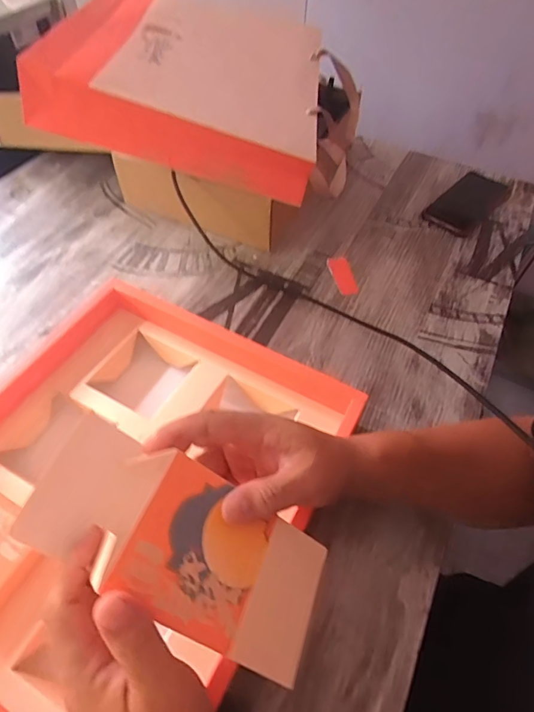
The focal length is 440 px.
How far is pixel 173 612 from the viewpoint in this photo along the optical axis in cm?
24.3

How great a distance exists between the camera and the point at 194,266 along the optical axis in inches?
24.49

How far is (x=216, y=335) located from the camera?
47.2 cm

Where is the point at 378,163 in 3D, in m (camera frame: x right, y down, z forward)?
(0.198, -0.343, 0.787)

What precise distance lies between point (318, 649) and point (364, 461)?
166mm

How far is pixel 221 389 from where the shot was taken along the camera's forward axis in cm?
48.1

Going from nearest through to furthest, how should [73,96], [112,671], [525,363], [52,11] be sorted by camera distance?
[112,671] < [73,96] < [52,11] < [525,363]

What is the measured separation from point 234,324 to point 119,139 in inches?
10.19

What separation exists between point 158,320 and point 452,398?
1.131 ft

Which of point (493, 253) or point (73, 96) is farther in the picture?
point (493, 253)

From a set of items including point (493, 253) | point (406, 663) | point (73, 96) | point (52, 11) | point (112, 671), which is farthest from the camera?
point (52, 11)

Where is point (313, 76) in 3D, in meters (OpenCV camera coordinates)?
(0.074, -0.448, 0.708)

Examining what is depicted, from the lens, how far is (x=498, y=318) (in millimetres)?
574

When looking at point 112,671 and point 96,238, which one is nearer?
point 112,671

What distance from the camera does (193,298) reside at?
58.0cm

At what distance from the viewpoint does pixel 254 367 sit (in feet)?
1.535

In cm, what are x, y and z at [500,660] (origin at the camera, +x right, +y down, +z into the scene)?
(27.1, 35.5, 51.4)

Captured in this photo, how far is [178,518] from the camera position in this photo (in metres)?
0.260

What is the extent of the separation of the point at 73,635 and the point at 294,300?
438 millimetres

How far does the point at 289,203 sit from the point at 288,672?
49.8 centimetres

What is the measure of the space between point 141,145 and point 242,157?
12.1 centimetres

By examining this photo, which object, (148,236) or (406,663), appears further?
(148,236)

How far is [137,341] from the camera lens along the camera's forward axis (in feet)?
1.686
